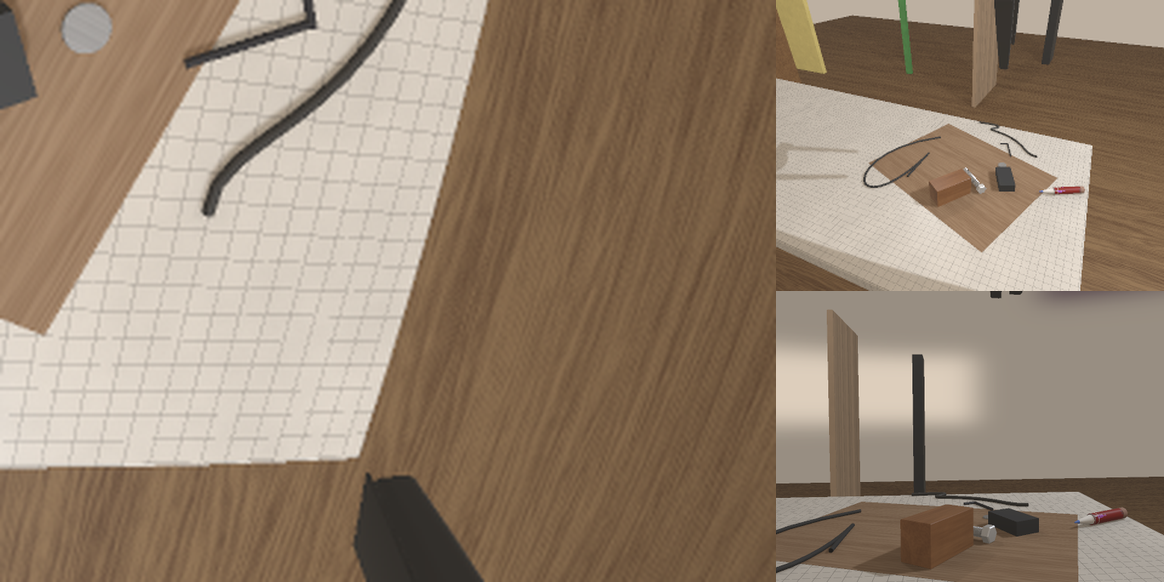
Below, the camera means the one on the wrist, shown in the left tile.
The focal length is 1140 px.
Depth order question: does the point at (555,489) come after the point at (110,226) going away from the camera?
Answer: yep
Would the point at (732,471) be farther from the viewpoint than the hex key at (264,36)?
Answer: yep
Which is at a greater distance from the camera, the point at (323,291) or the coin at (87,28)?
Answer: the point at (323,291)
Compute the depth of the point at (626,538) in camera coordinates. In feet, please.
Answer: 6.3 feet
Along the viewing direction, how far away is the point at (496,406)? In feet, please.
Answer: 5.2 feet
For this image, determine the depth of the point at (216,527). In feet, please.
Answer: 4.7 feet
